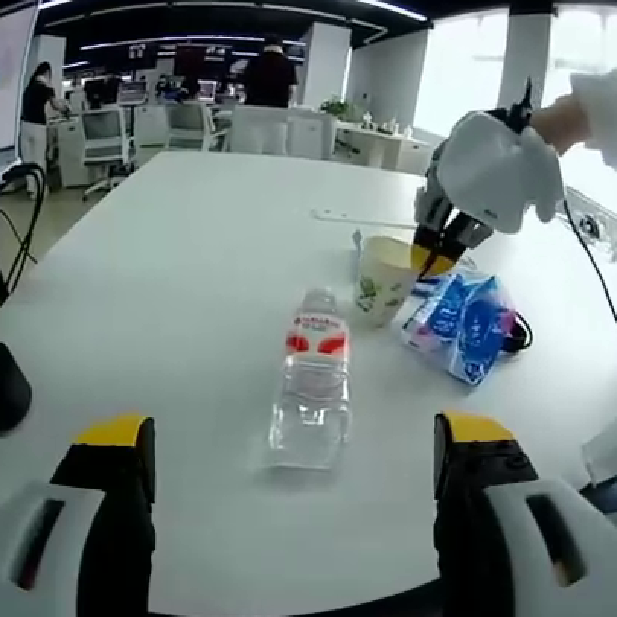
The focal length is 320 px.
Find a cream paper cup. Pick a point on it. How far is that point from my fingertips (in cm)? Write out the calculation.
Where the fingertips would meet: at (288, 402), depth ≈ 12.4 cm
Cream paper cup: at (381, 282), depth ≈ 31.2 cm
Forward = object depth − fingertip depth = 31.2 − 12.4 = 18.8 cm
Right of the fingertips ≈ 8.9 cm
Down from the fingertips ≈ -4.7 cm
Distance = √(forward² + right² + down²) = √(18.8² + 8.9² + (-4.7)²) = 21.3 cm
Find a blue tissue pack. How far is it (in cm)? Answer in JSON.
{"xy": [462, 322], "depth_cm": 30.2}
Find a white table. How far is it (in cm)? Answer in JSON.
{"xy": [179, 252], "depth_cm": 43.3}
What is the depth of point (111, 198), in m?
0.589
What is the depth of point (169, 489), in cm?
16.7
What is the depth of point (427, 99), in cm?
370.4
